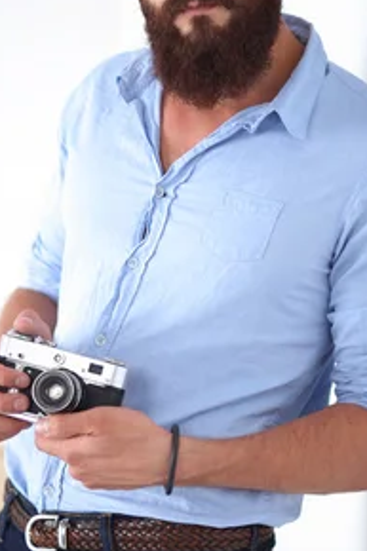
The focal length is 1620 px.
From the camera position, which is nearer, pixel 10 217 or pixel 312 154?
pixel 312 154

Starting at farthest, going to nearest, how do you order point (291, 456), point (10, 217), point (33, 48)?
point (33, 48) > point (10, 217) > point (291, 456)

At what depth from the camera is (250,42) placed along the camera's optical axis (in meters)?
1.59

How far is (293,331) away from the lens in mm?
1567

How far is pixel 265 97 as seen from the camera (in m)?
1.65

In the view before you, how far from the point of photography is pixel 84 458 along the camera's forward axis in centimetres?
146

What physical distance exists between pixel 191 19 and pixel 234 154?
0.14 m

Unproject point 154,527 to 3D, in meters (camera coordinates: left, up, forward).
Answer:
(0.03, -0.24, 1.54)

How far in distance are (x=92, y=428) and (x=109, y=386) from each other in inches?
2.2

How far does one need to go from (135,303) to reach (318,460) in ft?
0.83

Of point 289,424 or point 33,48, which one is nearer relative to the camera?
point 289,424

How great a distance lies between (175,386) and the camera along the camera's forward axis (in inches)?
62.1

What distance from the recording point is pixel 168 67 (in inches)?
63.9

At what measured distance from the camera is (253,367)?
1.57m

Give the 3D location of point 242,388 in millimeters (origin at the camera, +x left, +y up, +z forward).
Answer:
(-57, -109, 1568)

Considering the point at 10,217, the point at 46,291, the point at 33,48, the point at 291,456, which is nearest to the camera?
the point at 291,456

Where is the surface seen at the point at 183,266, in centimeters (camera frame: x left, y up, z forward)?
(0, 1, 159)

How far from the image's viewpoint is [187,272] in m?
1.58

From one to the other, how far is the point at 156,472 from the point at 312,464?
0.14 metres

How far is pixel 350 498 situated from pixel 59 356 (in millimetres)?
465

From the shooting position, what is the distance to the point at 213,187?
5.24 feet

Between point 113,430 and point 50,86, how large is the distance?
3462mm
